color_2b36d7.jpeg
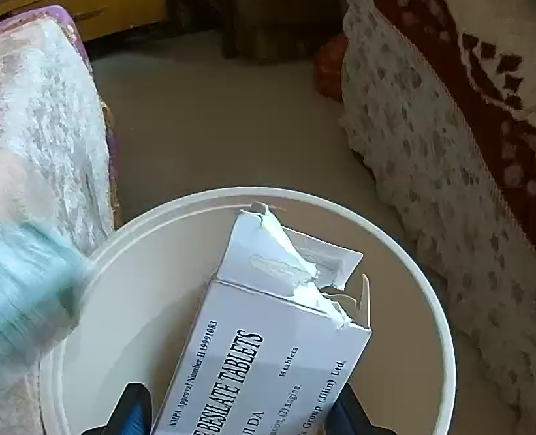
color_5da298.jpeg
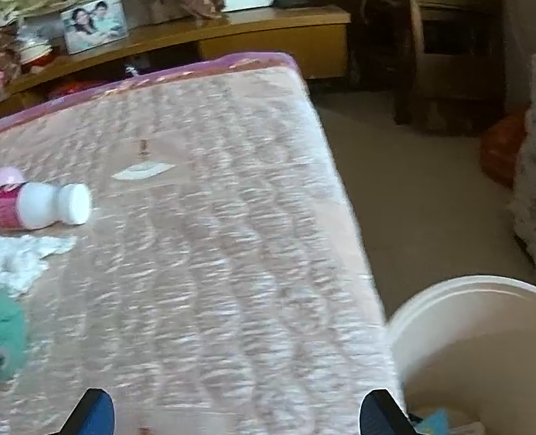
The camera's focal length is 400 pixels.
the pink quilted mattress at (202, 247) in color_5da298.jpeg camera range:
12.2 inches
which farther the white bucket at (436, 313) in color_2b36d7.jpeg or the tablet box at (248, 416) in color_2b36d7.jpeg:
The white bucket
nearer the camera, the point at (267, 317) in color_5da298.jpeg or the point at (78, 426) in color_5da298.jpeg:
The point at (78, 426) in color_5da298.jpeg
